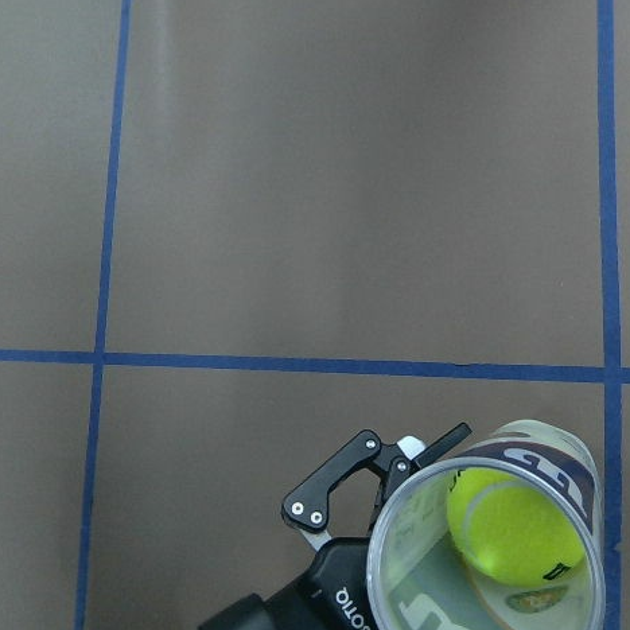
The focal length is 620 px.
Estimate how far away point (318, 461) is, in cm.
44.5
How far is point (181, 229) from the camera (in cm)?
50.3
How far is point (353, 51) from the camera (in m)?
0.467
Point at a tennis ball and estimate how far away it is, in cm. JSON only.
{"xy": [509, 531], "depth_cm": 27.6}
